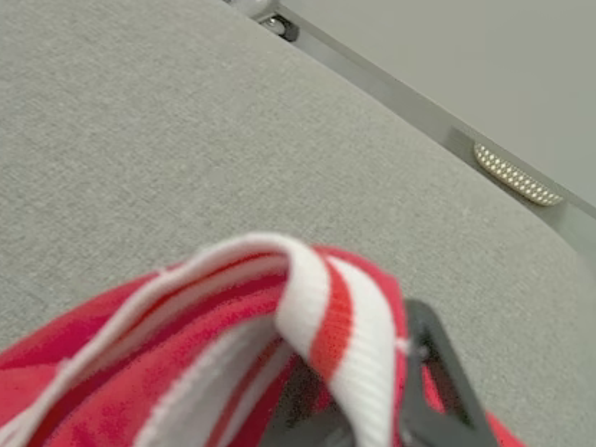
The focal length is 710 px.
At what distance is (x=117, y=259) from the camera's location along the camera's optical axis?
296mm

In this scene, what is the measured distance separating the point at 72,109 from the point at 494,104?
2.694ft

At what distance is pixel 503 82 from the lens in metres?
1.024

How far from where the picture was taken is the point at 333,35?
1132 mm

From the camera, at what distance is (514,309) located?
0.397 m

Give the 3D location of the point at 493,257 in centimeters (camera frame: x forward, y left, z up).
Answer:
(42.4, -12.0, -2.1)

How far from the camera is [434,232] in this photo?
415 mm

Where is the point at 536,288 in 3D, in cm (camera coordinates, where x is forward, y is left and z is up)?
(42.6, -14.8, -4.0)

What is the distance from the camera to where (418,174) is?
1.495 feet

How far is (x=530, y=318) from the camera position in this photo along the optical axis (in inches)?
15.75

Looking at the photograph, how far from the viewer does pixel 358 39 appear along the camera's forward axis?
111.0cm

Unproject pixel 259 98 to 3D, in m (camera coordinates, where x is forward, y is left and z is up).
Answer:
(0.430, 0.022, 0.075)

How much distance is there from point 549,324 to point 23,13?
13.30 inches

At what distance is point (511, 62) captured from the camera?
1.000 meters
